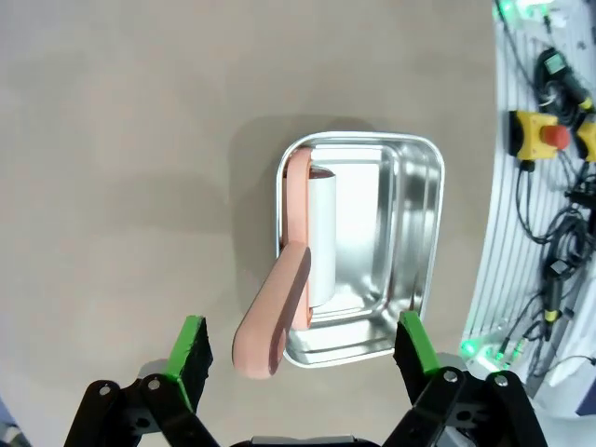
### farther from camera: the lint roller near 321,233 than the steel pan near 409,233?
No

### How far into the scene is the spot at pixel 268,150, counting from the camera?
25.9 centimeters

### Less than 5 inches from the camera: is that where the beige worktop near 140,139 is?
No

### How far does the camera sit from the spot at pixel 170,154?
24.2 centimeters

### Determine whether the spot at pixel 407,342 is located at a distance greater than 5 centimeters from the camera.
Yes

